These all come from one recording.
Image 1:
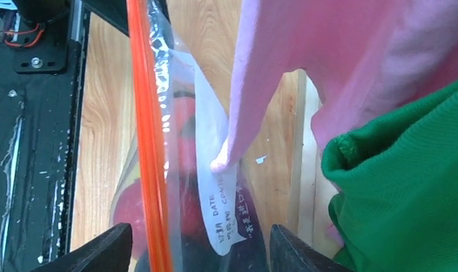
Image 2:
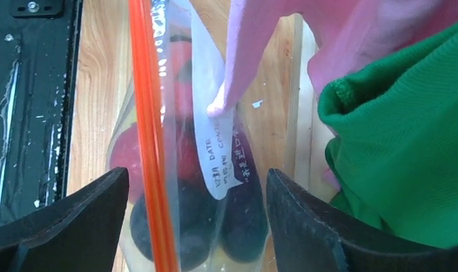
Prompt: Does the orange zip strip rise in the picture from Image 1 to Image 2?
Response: yes

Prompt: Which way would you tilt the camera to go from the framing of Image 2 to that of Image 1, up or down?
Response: up

